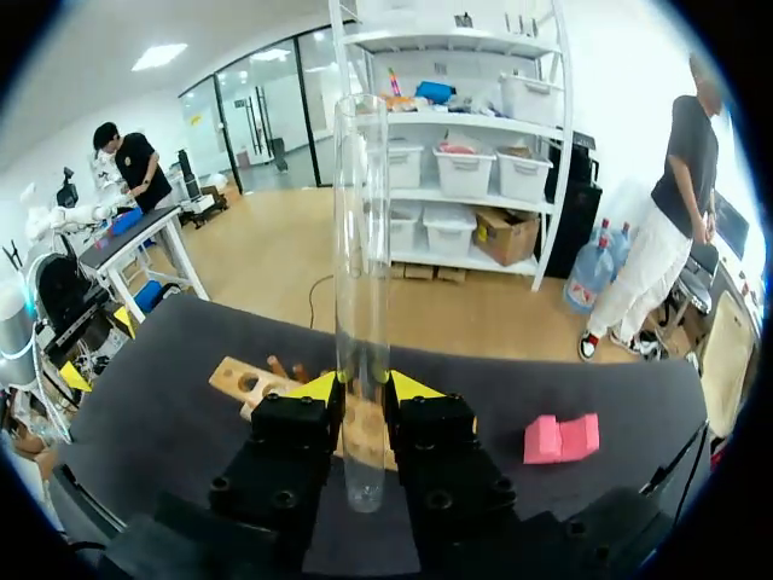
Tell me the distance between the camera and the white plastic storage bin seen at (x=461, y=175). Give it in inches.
43.3 inches

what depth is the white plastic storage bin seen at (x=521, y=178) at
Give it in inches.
40.7 inches

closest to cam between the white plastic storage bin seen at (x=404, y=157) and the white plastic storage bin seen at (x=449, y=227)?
the white plastic storage bin seen at (x=404, y=157)

